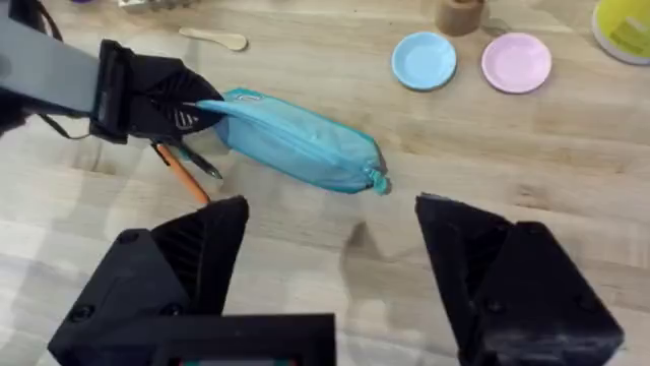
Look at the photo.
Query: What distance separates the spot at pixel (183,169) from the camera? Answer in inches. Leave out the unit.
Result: 19.9
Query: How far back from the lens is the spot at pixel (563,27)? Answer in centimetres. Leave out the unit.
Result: 46.3
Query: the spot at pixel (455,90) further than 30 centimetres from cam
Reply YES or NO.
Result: YES
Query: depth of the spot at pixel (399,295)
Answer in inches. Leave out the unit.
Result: 17.0
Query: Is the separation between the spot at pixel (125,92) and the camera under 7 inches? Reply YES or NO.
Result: NO
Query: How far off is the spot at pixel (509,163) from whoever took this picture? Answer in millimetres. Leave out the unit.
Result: 441
